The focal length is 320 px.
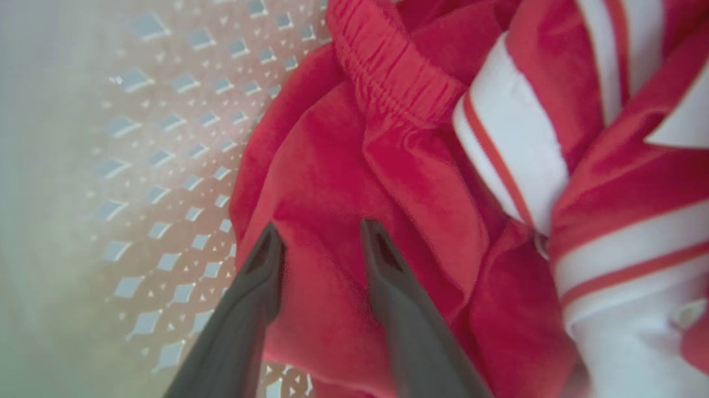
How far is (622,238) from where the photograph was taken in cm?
8.6

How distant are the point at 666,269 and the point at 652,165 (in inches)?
1.02

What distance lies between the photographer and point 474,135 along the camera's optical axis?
0.09 meters

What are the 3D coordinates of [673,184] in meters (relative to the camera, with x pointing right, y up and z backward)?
(0.078, 0.004, -0.080)

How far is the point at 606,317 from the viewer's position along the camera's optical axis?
0.09m

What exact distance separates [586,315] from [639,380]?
0.02 m

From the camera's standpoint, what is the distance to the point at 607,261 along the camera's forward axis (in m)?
0.09

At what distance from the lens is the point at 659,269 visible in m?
0.08

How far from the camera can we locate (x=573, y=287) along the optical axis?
93 millimetres

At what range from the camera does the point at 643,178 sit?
0.276ft

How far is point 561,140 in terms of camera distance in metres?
0.09

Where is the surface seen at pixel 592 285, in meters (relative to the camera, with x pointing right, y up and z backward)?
(0.064, -0.023, -0.089)

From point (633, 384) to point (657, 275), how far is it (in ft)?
0.09
